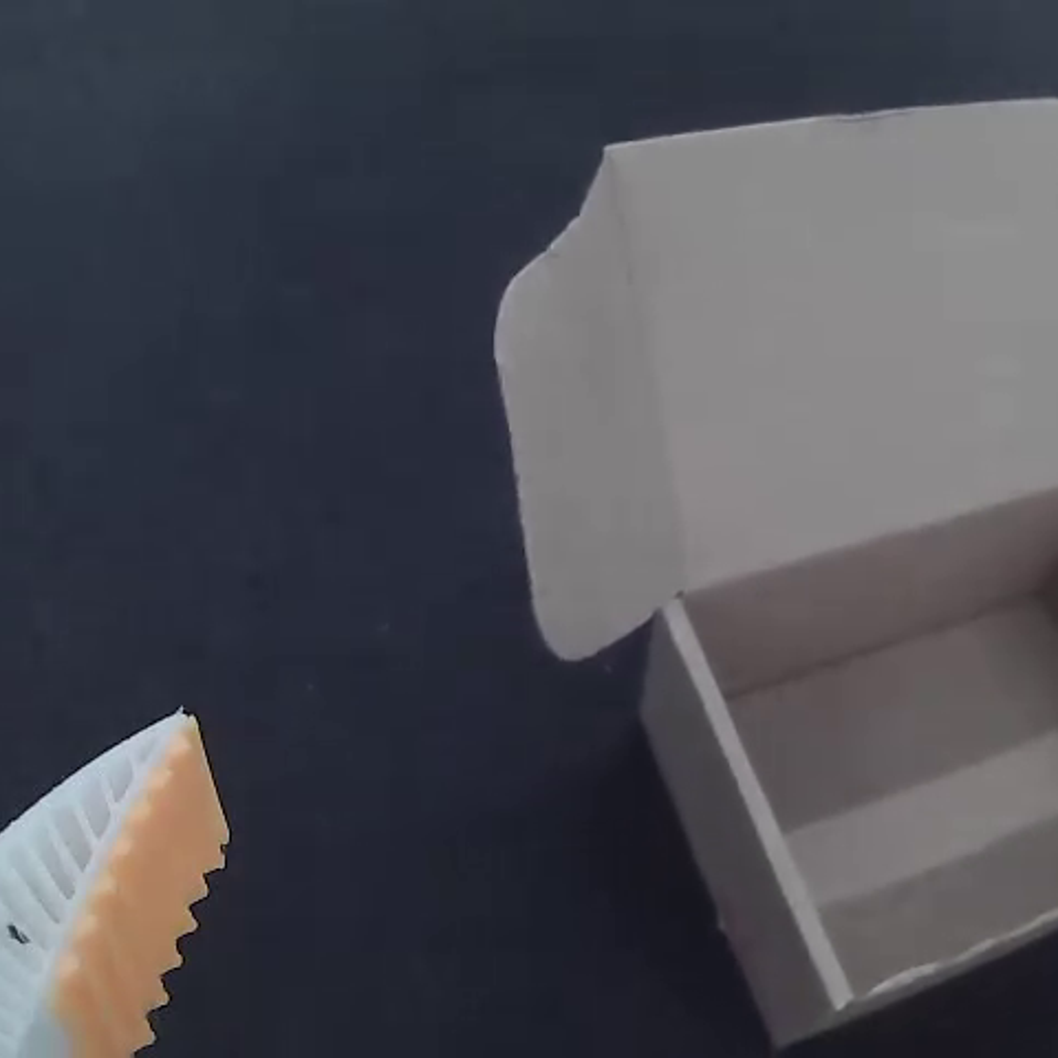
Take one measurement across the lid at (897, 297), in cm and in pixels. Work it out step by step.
Real size ~ 12.4 cm
Endpoints: (842, 118), (963, 510)
Size in the image = sqrt((963 - 842)**2 + (510 - 118)**2) = 410 px
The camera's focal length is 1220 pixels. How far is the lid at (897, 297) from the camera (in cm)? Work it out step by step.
Depth = focal length * real size / size in the image = 1220 * 12.4 / 410 = 36.9 cm
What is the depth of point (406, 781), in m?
0.400
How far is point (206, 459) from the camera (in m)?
0.458
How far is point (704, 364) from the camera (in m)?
0.334
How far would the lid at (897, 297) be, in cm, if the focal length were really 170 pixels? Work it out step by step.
Depth = focal length * real size / size in the image = 170 * 12.4 / 410 = 5.1 cm
